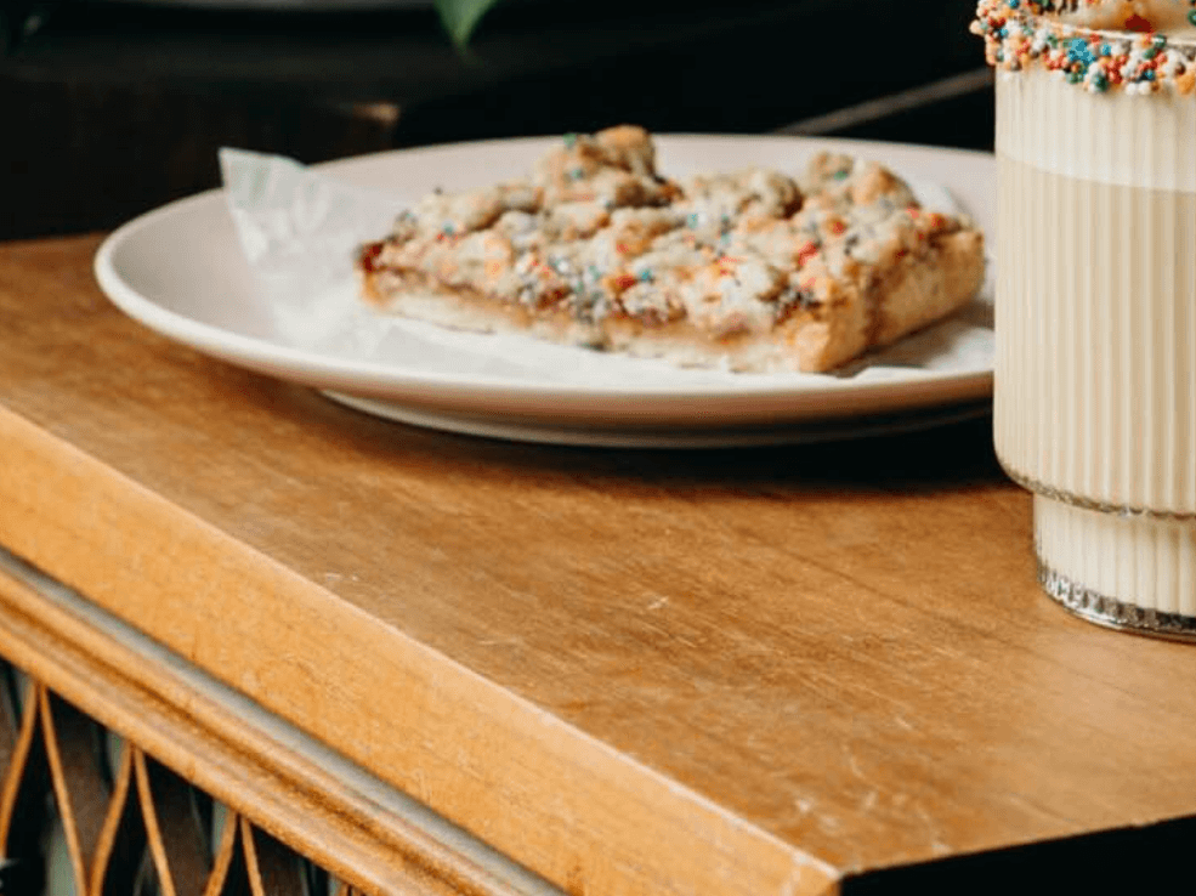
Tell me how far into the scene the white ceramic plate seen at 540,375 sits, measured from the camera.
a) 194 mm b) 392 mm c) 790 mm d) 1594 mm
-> c
